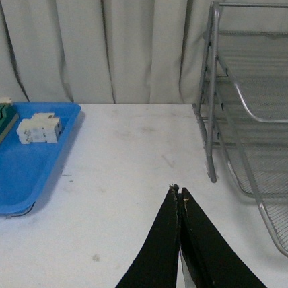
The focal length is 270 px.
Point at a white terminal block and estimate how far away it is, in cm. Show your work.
Pixel: (40, 129)
Edge pixels: (17, 128), (61, 127)
Size in the image = sqrt((61 - 17)^2 + (128 - 127)^2) = 44 px
Actual size ≈ 8.5 cm
Distance from the camera = focal length * actual size / size in the image = 270 * 8.5 / 44 = 52.2 cm
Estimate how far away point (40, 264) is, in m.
0.34
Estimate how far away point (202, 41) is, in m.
0.59
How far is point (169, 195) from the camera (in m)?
0.09
